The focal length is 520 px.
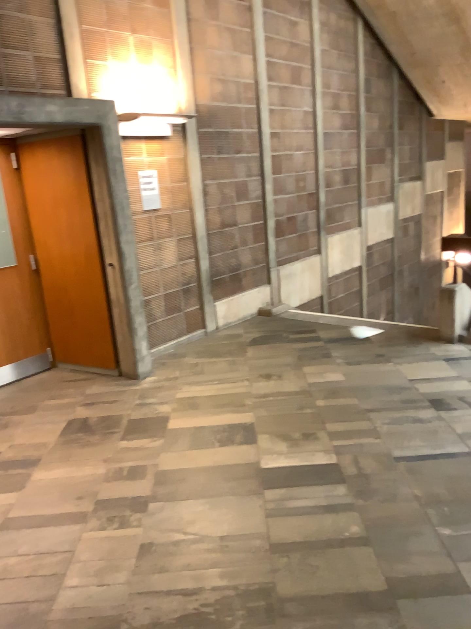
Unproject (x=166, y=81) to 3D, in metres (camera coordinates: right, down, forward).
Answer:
(-0.63, -2.10, 4.81)

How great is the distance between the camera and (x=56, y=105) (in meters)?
3.70

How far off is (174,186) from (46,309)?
1.65 metres

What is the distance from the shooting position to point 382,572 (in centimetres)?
212

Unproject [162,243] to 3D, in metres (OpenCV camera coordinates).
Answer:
(-0.69, -0.61, 4.95)

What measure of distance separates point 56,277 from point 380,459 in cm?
312

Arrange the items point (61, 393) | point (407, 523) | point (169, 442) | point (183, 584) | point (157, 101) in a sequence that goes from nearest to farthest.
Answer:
point (183, 584) → point (407, 523) → point (169, 442) → point (61, 393) → point (157, 101)

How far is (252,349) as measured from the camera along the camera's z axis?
4879mm

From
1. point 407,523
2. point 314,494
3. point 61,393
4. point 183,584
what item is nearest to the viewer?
point 183,584

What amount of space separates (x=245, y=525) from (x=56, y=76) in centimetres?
351

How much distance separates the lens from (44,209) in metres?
4.41

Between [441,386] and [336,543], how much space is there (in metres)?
1.90

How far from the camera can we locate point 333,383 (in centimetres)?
402

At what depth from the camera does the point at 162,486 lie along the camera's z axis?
9.30 feet

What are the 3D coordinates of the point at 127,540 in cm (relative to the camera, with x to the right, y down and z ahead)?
(-50, 109, 243)

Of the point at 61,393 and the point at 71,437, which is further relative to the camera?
the point at 61,393

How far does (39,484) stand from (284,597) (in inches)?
63.7

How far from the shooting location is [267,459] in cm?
303

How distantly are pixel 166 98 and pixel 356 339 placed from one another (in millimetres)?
2877

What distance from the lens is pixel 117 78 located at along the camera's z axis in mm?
4430

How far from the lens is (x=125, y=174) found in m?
4.59

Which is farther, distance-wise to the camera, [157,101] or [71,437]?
[157,101]

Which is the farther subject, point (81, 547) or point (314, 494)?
point (314, 494)
